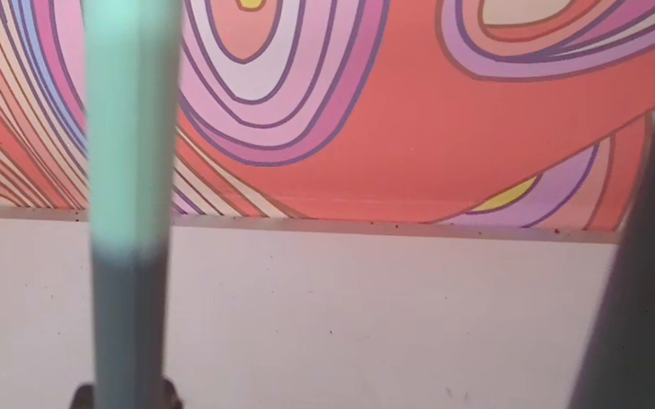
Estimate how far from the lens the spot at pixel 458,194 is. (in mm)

556 mm.

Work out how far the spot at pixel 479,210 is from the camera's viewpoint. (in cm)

56.5 cm.

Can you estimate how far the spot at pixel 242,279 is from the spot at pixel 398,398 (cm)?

13.2 cm.

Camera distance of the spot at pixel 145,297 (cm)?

6.8 cm.

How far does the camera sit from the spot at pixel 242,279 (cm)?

47.8 cm.

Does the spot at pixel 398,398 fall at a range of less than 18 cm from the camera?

No.

